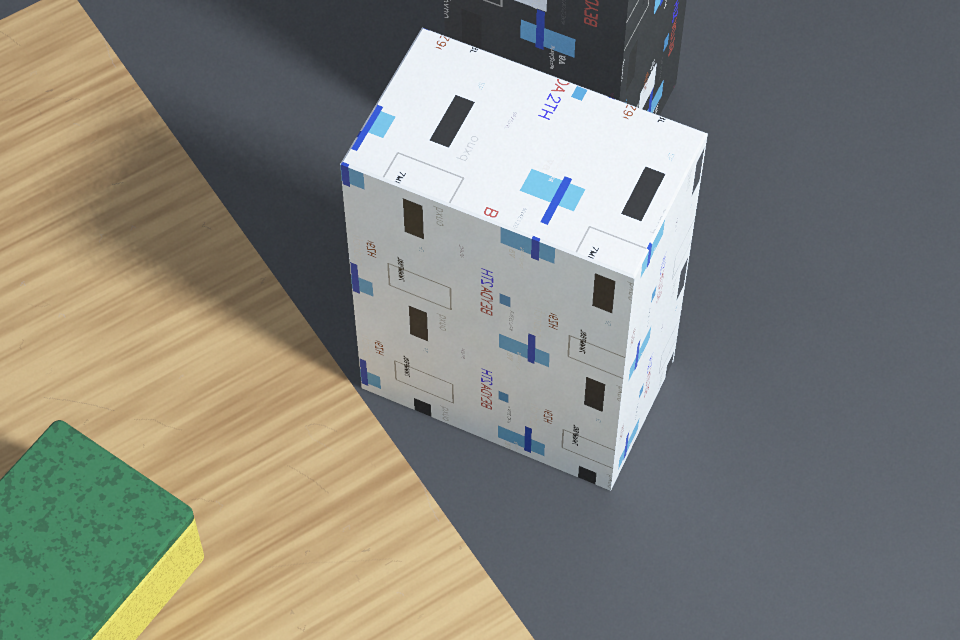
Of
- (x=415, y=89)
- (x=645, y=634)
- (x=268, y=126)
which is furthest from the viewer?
(x=268, y=126)

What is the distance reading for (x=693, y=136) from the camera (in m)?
0.722

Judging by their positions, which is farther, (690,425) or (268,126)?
(268,126)

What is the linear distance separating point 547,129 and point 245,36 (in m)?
0.248

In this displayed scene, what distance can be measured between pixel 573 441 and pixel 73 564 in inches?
7.17

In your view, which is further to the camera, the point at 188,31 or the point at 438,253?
the point at 188,31

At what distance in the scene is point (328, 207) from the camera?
2.916 feet

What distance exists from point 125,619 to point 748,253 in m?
0.283

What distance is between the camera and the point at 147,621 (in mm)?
794

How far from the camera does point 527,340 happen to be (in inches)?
29.85

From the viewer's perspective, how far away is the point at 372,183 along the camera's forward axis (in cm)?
71.8

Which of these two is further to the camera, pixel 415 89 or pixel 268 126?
pixel 268 126

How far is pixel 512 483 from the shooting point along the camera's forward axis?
0.827 metres

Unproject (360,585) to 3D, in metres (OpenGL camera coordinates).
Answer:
(-0.043, -0.096, -0.806)

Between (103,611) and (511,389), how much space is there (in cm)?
16.2

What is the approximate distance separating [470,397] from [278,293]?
0.101 meters

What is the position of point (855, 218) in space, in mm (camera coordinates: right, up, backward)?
(149, 40, -886)

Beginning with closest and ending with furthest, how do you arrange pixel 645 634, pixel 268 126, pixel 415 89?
pixel 415 89 → pixel 645 634 → pixel 268 126

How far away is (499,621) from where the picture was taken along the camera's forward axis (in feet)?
2.620

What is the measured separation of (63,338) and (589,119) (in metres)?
0.247

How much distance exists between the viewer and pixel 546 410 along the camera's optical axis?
794 millimetres

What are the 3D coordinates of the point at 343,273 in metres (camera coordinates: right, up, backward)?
(-0.053, 0.018, -0.873)

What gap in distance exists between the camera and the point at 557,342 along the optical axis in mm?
750
